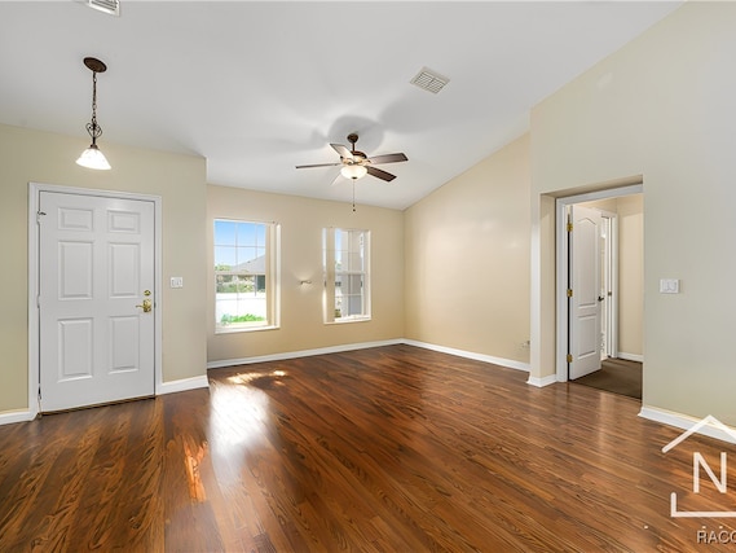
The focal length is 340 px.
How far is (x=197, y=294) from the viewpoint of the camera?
4.23 meters

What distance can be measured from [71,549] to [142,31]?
3201 mm

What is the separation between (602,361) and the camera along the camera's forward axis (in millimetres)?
5134

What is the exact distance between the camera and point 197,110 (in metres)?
3.41

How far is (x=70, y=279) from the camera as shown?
358cm

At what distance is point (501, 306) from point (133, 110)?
4.98 meters

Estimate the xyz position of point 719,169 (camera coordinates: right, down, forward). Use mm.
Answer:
(2884, -879, 2708)

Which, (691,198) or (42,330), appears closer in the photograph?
(691,198)

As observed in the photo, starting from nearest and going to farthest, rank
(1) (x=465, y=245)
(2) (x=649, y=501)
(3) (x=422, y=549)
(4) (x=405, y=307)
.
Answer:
(3) (x=422, y=549), (2) (x=649, y=501), (1) (x=465, y=245), (4) (x=405, y=307)

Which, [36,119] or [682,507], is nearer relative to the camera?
[682,507]

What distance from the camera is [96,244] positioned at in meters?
3.70

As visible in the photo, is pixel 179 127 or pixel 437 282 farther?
pixel 437 282

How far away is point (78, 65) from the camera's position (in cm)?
276

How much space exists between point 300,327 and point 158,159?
10.2 feet

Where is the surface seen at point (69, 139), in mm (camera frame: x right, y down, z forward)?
(-2996, -1379, 3550)

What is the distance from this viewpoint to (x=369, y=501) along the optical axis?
2.00m

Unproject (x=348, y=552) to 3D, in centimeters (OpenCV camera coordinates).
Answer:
(-9, 131, 163)

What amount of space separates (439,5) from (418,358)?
4.56m

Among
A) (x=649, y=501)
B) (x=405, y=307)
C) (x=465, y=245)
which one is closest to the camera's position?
(x=649, y=501)

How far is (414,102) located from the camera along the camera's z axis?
144 inches

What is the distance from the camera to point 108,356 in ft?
12.3

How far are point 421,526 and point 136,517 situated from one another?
61.5 inches

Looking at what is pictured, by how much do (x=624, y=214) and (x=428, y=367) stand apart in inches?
155
